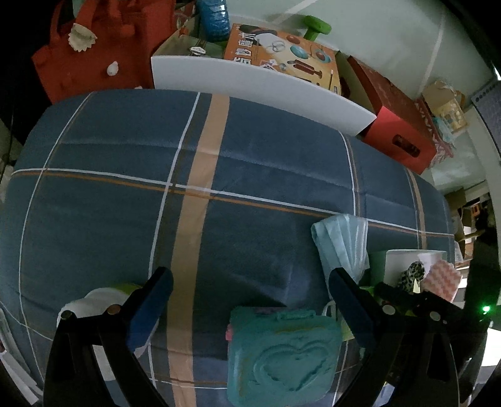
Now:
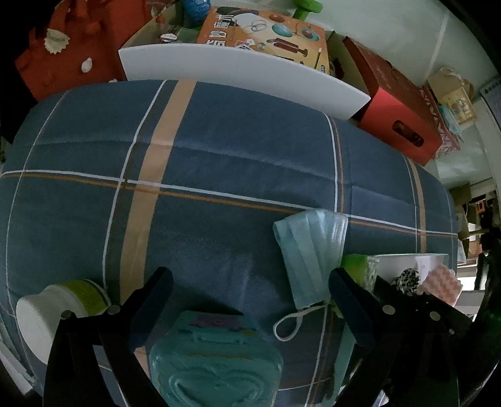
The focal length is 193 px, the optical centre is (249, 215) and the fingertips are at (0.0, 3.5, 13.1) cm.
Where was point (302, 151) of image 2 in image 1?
[326, 164]
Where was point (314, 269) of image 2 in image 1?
[345, 263]
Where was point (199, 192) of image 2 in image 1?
[247, 198]
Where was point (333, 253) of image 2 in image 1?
[358, 250]
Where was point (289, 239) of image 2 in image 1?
[325, 238]
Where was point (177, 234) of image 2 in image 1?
[228, 236]
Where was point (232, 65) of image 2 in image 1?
[260, 84]
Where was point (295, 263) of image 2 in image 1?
[330, 258]
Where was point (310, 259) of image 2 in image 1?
[342, 255]
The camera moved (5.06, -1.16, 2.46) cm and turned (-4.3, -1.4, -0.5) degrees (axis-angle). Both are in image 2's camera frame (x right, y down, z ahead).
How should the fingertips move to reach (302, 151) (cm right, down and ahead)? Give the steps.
Match in image 1: (326, 164)
Lens distortion: too large to triangulate
Estimated depth ≈ 21.4 cm
Right of the camera ≈ 6.2 cm
Down from the camera ≈ -7.6 cm
From the fingertips = (right, down, depth) - fingertips = (6.2, -7.6, 21.4) - (0.0, 3.5, 13.1) = (6.2, -11.1, 8.3) cm
Is that point where the fingertips would close? no
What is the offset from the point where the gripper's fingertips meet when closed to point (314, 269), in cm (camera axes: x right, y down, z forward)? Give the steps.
Match in image 1: (345, 263)
Lens distortion: too large to triangulate
Estimated depth ≈ 16.7 cm
Right of the camera ≈ 6.0 cm
Down from the camera ≈ 5.0 cm
From the fingertips = (right, down, depth) - fingertips = (6.0, 5.0, 16.7) - (0.0, 3.5, 13.1) = (6.0, 1.5, 3.6) cm
Is that point where the fingertips would close? no
